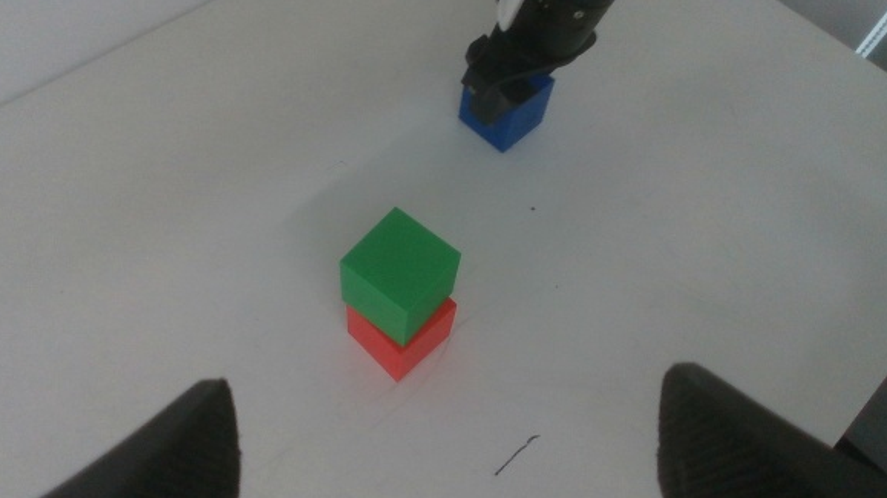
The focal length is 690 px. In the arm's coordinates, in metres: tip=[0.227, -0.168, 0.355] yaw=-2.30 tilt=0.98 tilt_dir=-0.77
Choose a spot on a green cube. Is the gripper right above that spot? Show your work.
Green cube: at (397, 273)
Spot straight below the gripper: below the image
Offset right in the image ≈ -0.012 m
Offset up in the image ≈ 0.160 m
Image right, in the arm's axes = (cos(yaw), sin(yaw)) = (cos(-2.30), sin(-2.30)) = (-0.666, -0.746)
Image up, in the arm's axes = (-sin(yaw), cos(yaw)) = (0.746, -0.666)
Move = offset right × image right + offset up × image up = -0.012 × (-0.666, -0.746) + 0.160 × (0.746, -0.666) = (0.127, -0.098) m
New position = tip + move = (0.227, -0.168) + (0.127, -0.098) = (0.354, -0.266) m
Length of the move = √(0.127² + (-0.098)²) = 0.160 m
Lined up (within 0.02 m)? 0.160 ≥ 0.02, so no
